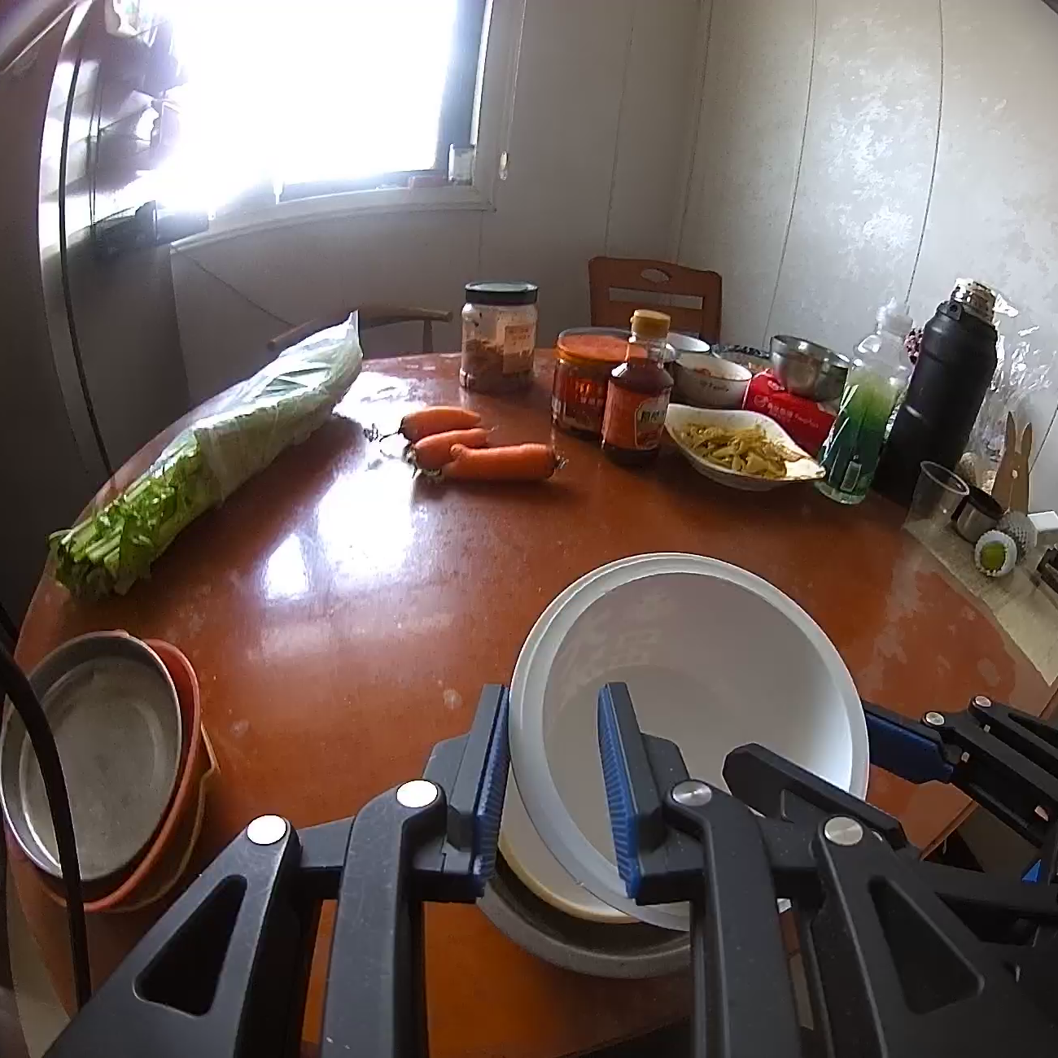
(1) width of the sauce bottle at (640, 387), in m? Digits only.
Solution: 0.059
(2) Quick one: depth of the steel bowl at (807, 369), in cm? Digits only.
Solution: 51.6
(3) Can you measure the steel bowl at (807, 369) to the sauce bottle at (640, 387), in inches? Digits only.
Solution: 9.7
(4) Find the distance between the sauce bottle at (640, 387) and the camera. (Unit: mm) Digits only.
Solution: 440
